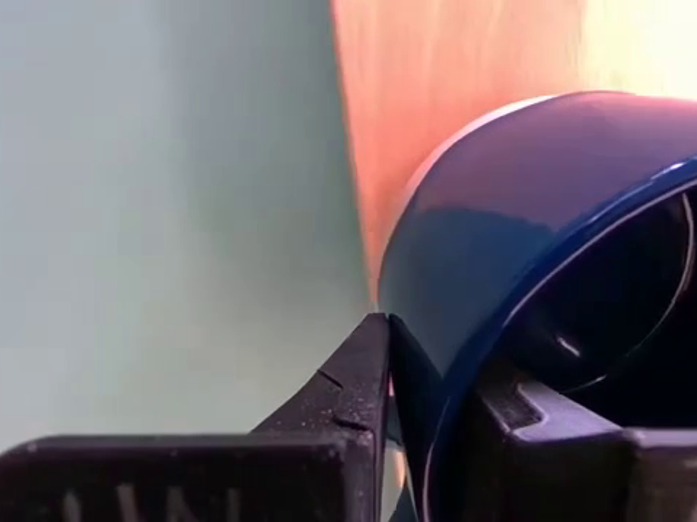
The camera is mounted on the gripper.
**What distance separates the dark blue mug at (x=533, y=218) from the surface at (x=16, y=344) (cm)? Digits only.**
20.6

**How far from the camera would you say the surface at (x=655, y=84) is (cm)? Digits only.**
14.5

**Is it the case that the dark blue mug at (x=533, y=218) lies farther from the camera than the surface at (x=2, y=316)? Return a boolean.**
false

